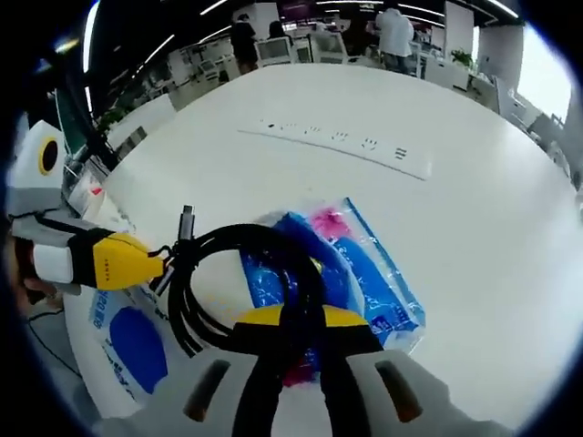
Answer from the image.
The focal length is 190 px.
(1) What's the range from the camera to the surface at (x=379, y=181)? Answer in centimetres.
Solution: 18.6 centimetres.
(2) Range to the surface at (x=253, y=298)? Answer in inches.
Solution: 5.3 inches.
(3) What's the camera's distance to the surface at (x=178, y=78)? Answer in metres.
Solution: 3.029 metres.
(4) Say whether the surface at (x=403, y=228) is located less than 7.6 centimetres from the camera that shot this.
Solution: No.
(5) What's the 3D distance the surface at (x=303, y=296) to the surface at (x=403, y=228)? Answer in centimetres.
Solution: 10.3 centimetres.
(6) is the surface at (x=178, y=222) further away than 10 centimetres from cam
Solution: Yes.
